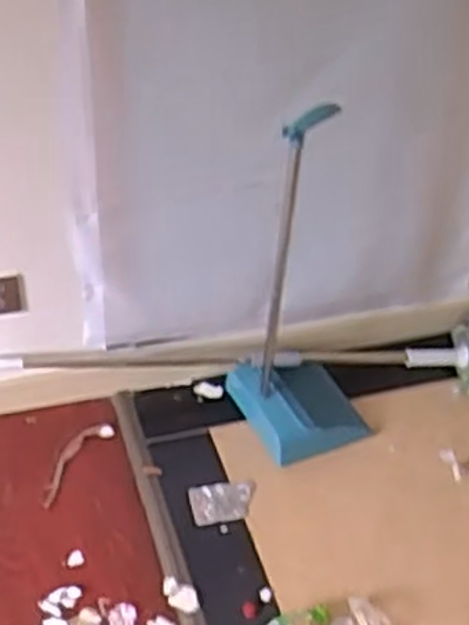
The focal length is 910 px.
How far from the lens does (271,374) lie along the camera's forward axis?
5.971ft

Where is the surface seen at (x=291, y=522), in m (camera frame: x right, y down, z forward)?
(0.107, 0.392, 1.686)

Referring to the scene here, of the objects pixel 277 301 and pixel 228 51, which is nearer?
pixel 228 51

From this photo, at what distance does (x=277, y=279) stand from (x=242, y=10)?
1.790ft

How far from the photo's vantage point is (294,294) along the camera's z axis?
1.84m

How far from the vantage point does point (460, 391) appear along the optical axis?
189.7 cm

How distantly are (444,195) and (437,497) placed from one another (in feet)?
1.90

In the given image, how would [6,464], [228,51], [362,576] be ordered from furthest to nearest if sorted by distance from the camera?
1. [6,464]
2. [362,576]
3. [228,51]

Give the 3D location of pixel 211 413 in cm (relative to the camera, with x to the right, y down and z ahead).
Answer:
(-4.7, 20.9, 187.6)

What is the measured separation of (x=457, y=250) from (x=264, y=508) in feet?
2.22

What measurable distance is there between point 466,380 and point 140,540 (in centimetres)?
75.2

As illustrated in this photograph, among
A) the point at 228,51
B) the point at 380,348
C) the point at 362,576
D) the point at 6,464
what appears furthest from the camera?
the point at 380,348

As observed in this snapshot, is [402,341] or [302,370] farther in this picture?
[402,341]

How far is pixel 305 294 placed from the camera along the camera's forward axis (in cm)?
184.9

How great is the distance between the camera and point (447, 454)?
5.867 feet

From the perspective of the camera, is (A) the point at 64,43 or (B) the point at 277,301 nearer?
(A) the point at 64,43

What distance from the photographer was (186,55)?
136.7cm

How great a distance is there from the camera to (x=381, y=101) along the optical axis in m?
1.50

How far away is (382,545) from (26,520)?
2.151 ft

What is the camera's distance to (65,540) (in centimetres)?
164.8

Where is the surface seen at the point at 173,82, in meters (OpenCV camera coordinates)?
(-0.093, -0.346, 1.411)

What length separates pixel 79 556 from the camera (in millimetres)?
1609

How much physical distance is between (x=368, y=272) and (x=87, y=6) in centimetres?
80.4
